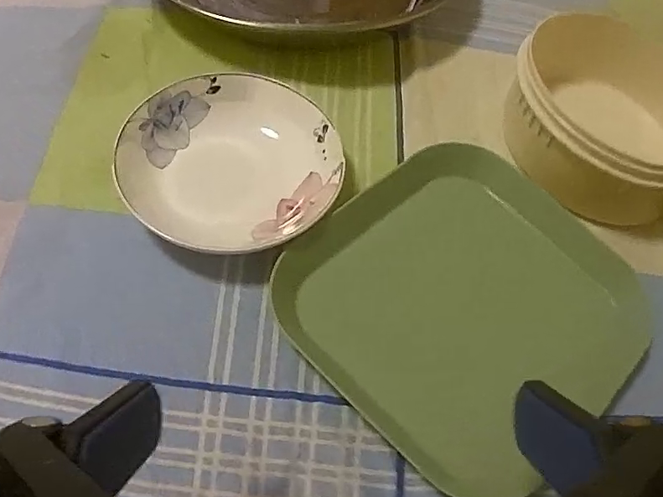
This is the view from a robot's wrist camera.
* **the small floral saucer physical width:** 10 centimetres.
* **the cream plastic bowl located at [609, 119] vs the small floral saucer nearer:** The small floral saucer.
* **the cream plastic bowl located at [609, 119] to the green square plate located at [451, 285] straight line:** 16 centimetres.
